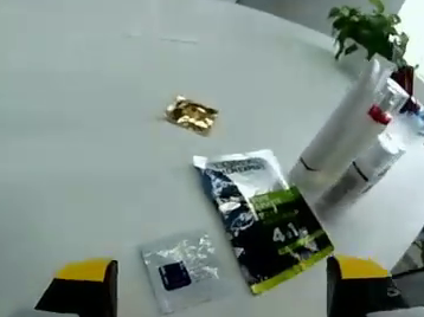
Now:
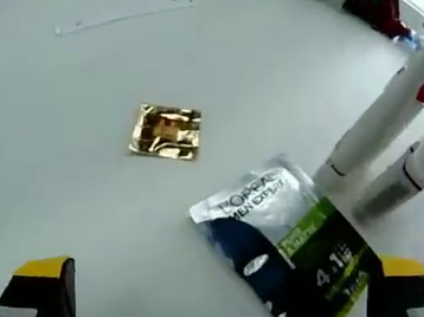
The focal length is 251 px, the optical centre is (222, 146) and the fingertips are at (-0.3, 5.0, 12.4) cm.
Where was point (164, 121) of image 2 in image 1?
[191, 108]
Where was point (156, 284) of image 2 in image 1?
[156, 196]
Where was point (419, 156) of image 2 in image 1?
[367, 154]
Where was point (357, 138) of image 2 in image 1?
[320, 138]
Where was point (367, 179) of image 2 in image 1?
[329, 177]
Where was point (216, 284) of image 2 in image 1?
[197, 210]
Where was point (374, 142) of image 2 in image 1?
[333, 141]
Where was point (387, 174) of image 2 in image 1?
[343, 170]
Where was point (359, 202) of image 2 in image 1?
[321, 197]
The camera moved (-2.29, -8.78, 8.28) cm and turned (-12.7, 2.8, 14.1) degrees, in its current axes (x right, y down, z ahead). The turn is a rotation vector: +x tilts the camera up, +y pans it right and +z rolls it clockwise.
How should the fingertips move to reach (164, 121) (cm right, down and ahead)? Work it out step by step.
Same point in image 1: (191, 108)
Lens distortion: small
Without the rotation = (191, 108) rotated by (12.7, -2.8, -14.1) degrees = (160, 59)
Parallax in y = 59 - 121 = -62 px
Pixels from centre = 59 - 146 = -87 px
Depth = (focal length * move down - pixels from centre * move ahead) / parallax = (251 * (-8.78) - (-87) * 8.28) / (-62) = (-2203.78 - (-720.36)) / (-62) = -1483.42 / (-62) = 23.9 cm
Right of the camera = (x - centre x) * depth / focal length = (164 - 222) * 23.9 / 251 = -5.5 cm
Down from the camera = (y - centre y) * depth / focal length = (121 - 146) * 23.9 / 251 = -2.4 cm
Offset = (right, down, depth) - fingertips = (-5.5, -2.4, 23.9) - (-0.3, 5.0, 12.4) = (-5.2, -7.4, 11.5) cm
Between the fingers? no
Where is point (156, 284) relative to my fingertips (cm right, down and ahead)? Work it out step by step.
Same point in image 1: (156, 196)
Lens distortion: too large to triangulate
Depth by eye ≈ 15.5 cm
Right of the camera ≈ -4.6 cm
Down from the camera ≈ 9.8 cm
Offset = (right, down, depth) - fingertips = (-4.6, 9.8, 15.5) - (-0.3, 5.0, 12.4) = (-4.3, 4.8, 3.1) cm
Between the fingers? no
